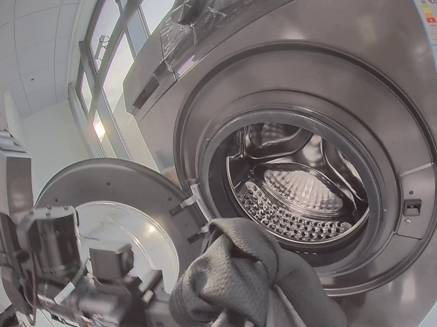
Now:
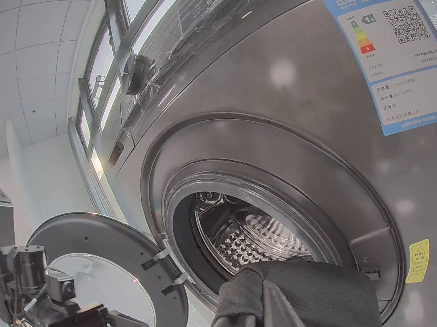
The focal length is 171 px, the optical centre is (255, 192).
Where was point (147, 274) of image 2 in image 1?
[174, 221]
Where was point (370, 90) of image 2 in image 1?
[431, 49]
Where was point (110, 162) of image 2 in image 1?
[135, 105]
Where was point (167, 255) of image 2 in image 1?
[195, 203]
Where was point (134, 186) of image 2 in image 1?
[164, 128]
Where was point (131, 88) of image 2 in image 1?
[185, 19]
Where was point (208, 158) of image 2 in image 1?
[272, 88]
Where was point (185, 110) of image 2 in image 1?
[256, 38]
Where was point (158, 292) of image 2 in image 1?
[183, 240]
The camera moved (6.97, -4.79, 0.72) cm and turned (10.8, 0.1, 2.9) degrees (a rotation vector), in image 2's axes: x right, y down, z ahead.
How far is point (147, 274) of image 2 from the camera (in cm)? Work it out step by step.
Same point in image 1: (174, 221)
Lens distortion: too large to triangulate
Depth by eye ≈ 31.9 cm
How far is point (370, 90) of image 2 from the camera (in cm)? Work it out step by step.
Same point in image 1: (431, 49)
Lens distortion: too large to triangulate
Depth by eye ≈ 9.2 cm
